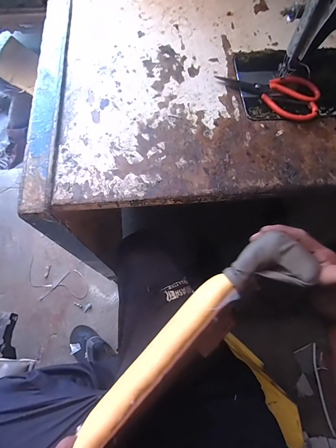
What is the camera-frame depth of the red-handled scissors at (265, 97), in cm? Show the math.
Opposite edges: (214, 76), (320, 91)
Actual size across the view ≈ 20.8 cm
Size in the image = √((320 - 214)² + (91 - 76)²) = 107 px
Focal length ≈ 250 px
Distance from the camera = focal length · actual size / size in the image = 250 · 20.8 / 107 = 48.6 cm
